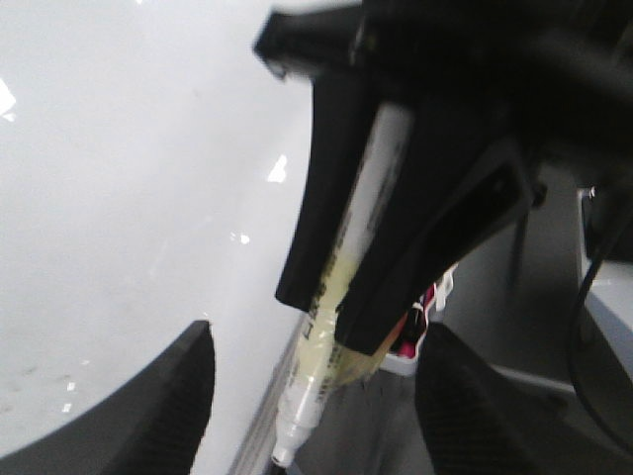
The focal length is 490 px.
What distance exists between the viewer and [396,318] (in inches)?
5.80

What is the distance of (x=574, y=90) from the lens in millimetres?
122

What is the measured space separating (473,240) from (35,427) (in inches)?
8.11

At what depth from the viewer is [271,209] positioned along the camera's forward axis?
1.124ft

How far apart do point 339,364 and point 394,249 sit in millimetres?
46

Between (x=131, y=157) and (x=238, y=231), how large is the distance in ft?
0.260

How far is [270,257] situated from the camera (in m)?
0.326

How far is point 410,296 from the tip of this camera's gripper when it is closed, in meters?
0.041

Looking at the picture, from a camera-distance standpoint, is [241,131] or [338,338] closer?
[338,338]

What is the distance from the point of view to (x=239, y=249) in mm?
314

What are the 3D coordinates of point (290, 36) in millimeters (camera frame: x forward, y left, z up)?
(173, 9, 64)

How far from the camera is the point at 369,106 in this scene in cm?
15.0

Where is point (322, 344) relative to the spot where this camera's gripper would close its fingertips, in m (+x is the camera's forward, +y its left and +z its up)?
(0.042, -0.002, -0.008)

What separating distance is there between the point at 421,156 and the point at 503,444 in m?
0.085

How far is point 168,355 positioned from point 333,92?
0.101 m

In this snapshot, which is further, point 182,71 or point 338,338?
point 182,71

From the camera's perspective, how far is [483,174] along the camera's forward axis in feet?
0.434

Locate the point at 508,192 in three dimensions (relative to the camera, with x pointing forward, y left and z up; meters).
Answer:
(0.143, -0.056, 0.007)

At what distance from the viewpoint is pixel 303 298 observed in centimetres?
16.5

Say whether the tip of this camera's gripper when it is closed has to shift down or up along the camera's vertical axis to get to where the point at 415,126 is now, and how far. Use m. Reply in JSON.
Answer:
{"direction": "up", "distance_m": 0.059}

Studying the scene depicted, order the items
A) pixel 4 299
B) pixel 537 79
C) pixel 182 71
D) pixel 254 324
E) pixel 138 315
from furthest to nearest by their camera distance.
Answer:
pixel 182 71 > pixel 254 324 > pixel 138 315 > pixel 4 299 > pixel 537 79

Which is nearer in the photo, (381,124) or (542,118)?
(542,118)

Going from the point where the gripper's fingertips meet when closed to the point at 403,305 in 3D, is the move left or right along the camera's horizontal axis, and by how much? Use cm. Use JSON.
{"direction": "right", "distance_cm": 2.6}

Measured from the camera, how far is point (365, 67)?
14.9 cm

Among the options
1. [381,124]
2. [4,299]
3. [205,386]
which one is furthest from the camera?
[4,299]

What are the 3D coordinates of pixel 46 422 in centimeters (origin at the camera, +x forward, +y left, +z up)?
(22.2, 12.2, -9.2)
